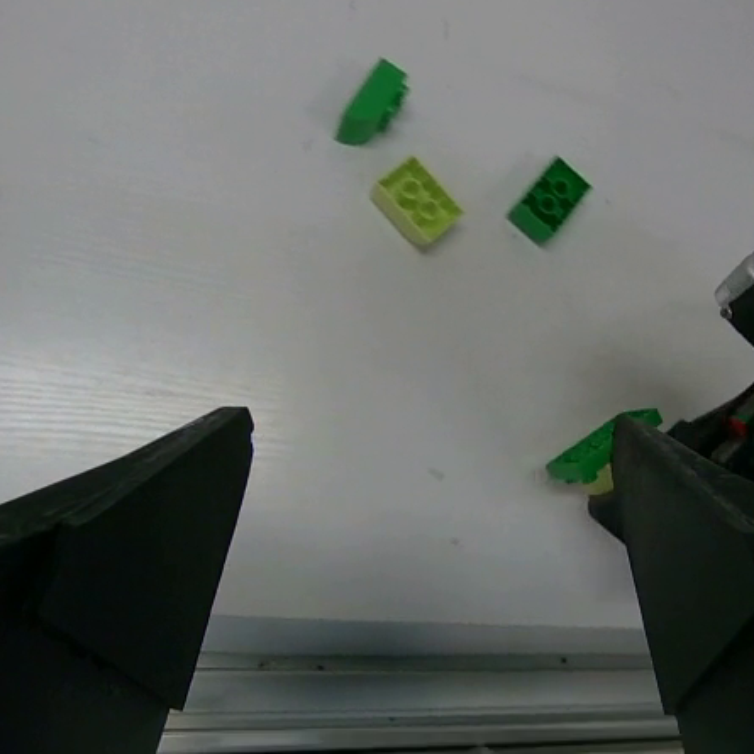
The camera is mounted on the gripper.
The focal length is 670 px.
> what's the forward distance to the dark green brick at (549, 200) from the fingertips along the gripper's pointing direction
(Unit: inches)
Looks like 10.4 in.
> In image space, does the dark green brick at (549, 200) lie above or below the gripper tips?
In the camera image, the dark green brick at (549, 200) is above the gripper tips.
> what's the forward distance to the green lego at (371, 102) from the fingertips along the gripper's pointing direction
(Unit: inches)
Looks like 10.8 in.
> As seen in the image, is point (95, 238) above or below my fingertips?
Point (95, 238) appears above the fingertips in the image.
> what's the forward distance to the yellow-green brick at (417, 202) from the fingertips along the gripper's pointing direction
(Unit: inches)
Looks like 9.5 in.
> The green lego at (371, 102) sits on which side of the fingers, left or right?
I'd say left.
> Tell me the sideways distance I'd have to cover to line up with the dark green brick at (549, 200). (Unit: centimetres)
It comes to 6.5 cm right.
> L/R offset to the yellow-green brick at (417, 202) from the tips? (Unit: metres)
Estimate: 0.018 m left.
